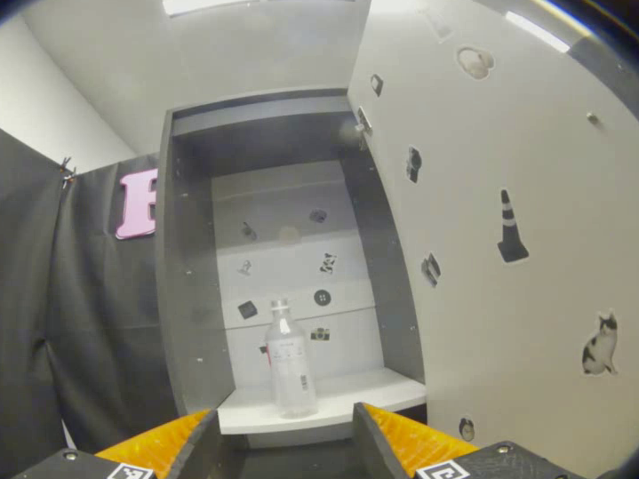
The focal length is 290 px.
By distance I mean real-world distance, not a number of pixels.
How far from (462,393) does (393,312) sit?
293mm

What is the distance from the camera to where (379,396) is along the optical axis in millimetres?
402

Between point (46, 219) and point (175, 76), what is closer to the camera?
point (46, 219)

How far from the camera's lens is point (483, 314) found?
0.241m

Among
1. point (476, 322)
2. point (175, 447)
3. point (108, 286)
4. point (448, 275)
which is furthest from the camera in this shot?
point (108, 286)

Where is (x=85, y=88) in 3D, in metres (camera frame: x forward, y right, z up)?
(1.354, -1.762, 1.477)

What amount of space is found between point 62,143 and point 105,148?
61.4cm

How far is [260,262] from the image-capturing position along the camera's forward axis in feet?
2.264

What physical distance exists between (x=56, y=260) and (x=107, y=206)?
34.8cm

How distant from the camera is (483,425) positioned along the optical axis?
20.4 cm

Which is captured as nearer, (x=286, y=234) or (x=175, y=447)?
(x=175, y=447)

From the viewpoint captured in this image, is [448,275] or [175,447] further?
[448,275]

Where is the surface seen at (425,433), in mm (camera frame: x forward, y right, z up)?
(93, 52, -95)

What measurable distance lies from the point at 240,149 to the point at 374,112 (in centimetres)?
35.2

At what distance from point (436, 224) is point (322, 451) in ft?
1.970

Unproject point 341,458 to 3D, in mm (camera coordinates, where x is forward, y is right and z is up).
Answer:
(438, 68, -527)

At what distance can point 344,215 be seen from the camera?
29.65 inches

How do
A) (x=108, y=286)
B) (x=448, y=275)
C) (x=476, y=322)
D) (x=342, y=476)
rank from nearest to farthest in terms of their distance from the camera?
1. (x=476, y=322)
2. (x=448, y=275)
3. (x=342, y=476)
4. (x=108, y=286)

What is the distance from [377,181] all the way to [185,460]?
0.542 m

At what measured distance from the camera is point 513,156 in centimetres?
18.0

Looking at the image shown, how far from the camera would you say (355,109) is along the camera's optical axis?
501 mm

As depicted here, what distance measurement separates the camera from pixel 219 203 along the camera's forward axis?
745 mm

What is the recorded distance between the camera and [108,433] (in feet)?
1.874
